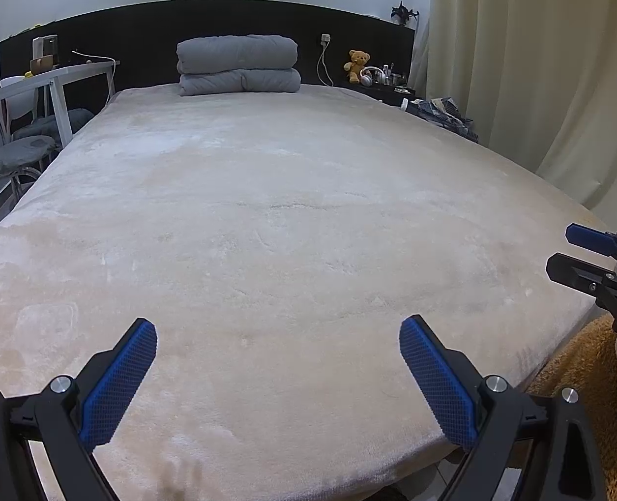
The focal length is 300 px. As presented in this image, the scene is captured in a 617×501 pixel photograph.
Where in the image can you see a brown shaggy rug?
(593, 406)

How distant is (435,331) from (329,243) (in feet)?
0.535

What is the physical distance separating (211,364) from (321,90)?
1738 millimetres

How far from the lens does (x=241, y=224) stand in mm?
371

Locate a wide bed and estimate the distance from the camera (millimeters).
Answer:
(267, 223), 381 millimeters

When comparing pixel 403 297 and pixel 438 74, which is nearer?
pixel 403 297

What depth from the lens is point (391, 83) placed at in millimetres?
1925

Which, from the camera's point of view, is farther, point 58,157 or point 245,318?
point 58,157

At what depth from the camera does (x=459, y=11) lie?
1283 millimetres

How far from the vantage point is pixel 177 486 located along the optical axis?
0.139 m

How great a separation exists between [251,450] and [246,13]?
2.064m

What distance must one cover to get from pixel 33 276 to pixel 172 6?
1.855m

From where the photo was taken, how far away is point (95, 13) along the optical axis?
1044mm

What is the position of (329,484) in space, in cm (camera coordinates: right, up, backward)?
(1.9, -16.6, -16.9)

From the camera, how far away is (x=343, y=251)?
35.7cm

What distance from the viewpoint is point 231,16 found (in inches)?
55.72

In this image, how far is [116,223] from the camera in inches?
12.88

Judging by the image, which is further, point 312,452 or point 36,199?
point 36,199

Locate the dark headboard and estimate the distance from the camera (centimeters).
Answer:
[200, 17], 134.7 centimeters

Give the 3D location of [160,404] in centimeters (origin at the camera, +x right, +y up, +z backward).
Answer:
(-10.4, -11.4, -18.1)
